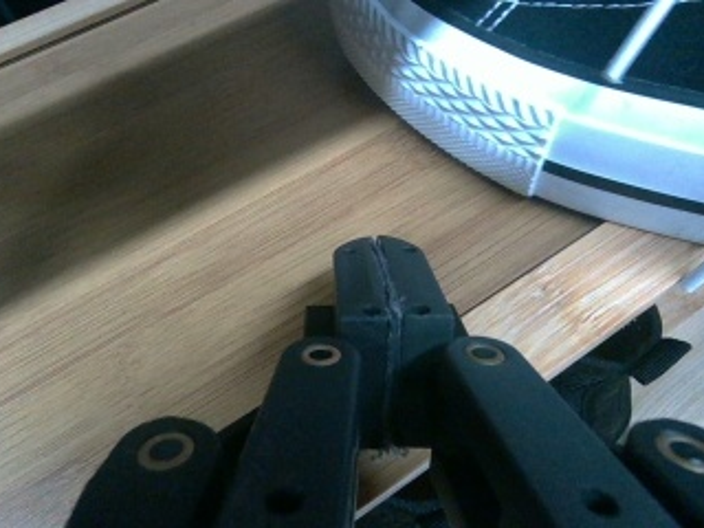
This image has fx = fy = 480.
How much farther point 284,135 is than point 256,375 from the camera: 4.2 cm.
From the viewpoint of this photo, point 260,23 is 18.5 cm away.
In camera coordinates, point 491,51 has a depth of 10.5 cm.
